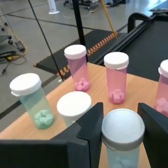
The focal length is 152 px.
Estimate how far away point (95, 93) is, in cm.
21.1
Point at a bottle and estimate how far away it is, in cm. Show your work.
Location: (122, 133)
Edge pixels: (101, 138), (143, 138)
Apparent span = 143 - 101 = 42 px
Real span ≈ 2.3 cm
Depth = focal length · real span / apparent span = 152 · 2.3 / 42 = 8.3 cm
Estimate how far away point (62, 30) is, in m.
2.858
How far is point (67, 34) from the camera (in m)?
2.696
